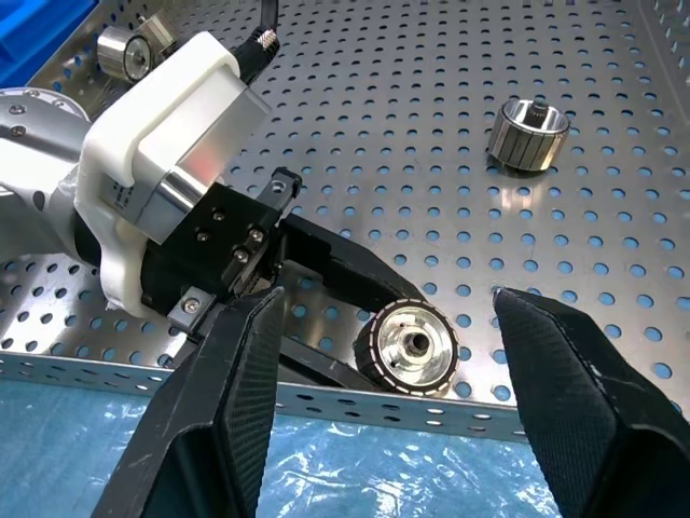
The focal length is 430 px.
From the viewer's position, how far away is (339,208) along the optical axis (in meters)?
0.24

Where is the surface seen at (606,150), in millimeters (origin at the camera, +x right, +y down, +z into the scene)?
(148, -62, 236)

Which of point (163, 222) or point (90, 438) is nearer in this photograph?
point (163, 222)

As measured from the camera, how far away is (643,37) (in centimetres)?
27.7

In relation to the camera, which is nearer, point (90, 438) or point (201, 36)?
point (201, 36)

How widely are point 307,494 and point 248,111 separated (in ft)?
0.47

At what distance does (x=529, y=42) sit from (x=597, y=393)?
0.30 metres

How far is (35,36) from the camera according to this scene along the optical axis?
0.30 metres

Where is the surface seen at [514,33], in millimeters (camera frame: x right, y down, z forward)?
(124, -162, 300)

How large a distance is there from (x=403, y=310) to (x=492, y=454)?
67mm

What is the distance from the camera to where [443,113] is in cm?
26.9

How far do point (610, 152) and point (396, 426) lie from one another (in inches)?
7.49

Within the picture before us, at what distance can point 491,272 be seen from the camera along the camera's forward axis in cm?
20.6

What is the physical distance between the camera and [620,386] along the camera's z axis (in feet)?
0.21

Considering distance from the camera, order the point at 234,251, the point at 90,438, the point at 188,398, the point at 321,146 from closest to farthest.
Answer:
1. the point at 188,398
2. the point at 234,251
3. the point at 90,438
4. the point at 321,146

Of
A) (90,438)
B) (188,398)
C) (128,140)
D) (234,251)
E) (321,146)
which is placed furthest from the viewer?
(321,146)

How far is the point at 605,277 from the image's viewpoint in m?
0.20

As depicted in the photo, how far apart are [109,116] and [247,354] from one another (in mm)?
69

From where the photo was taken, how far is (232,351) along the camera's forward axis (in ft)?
0.24

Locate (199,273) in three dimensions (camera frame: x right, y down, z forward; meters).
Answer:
(-0.050, 0.005, 0.151)

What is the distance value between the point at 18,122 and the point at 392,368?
0.17 metres

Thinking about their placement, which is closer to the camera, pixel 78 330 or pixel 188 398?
pixel 188 398

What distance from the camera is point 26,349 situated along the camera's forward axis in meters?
0.21
